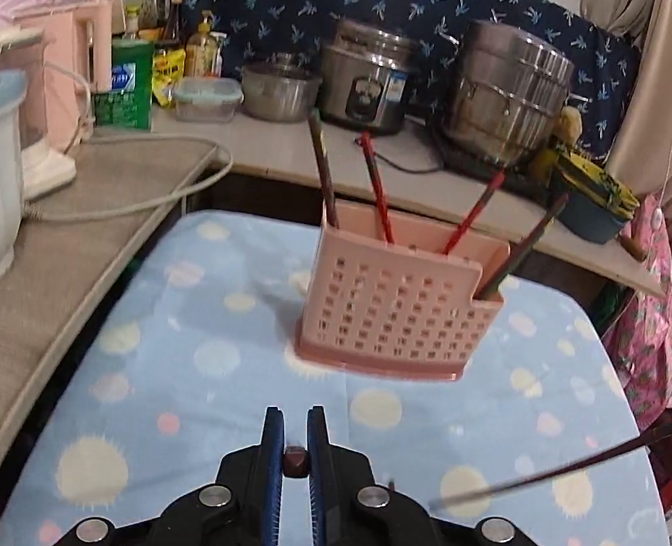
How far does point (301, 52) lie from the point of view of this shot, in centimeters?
Approx. 106.9 centimeters.
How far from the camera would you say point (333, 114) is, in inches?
Approx. 35.5 inches.
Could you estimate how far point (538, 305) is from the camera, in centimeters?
Approx. 57.7 centimeters.
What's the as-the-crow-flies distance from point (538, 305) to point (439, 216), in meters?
Approx. 0.230 meters.
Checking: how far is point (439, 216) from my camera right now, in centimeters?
Approx. 68.7 centimeters.
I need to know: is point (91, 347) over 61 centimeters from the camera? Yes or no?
No.
